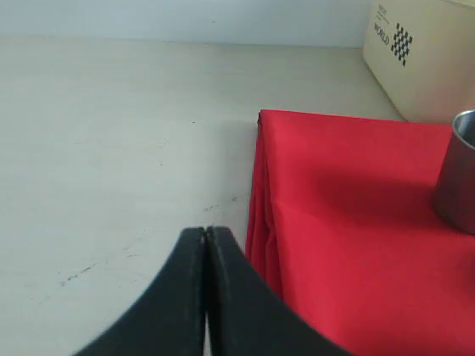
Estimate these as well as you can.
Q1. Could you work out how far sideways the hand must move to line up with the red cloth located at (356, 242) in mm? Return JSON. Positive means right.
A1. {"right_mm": 117}

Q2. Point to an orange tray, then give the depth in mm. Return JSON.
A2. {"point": null, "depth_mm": null}

